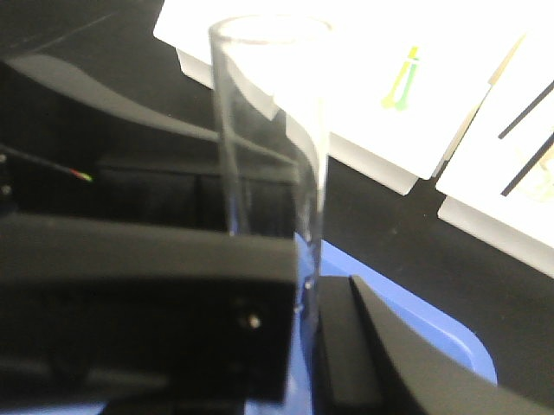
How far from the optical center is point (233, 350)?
62 mm

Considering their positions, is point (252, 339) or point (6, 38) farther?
point (6, 38)

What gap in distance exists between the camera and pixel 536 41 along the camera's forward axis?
399mm

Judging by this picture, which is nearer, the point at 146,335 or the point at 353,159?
the point at 146,335

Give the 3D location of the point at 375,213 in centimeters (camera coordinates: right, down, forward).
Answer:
(8.9, 1.6, 39.0)

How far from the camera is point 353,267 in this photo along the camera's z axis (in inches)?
12.30

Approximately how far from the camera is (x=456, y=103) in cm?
33.9

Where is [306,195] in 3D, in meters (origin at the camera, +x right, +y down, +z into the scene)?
(0.006, 0.000, 0.094)

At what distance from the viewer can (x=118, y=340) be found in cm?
6.0

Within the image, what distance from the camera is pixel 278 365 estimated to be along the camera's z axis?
64mm

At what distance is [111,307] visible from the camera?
0.057 m

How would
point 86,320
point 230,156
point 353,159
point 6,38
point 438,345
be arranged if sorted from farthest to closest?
point 6,38, point 353,159, point 438,345, point 230,156, point 86,320

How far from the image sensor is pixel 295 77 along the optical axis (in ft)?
0.266

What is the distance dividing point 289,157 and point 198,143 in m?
0.029

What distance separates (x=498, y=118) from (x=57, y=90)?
0.337 m

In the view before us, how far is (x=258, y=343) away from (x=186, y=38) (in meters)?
0.428

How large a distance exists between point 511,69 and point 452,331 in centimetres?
22.3

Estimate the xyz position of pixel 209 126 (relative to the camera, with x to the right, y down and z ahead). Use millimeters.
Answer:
(-71, -74, 452)

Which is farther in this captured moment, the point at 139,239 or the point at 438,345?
the point at 438,345

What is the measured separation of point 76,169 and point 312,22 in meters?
0.066

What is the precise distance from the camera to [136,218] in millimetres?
107

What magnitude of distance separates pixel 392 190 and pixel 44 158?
13.69 inches

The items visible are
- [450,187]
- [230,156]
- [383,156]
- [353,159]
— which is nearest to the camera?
[230,156]
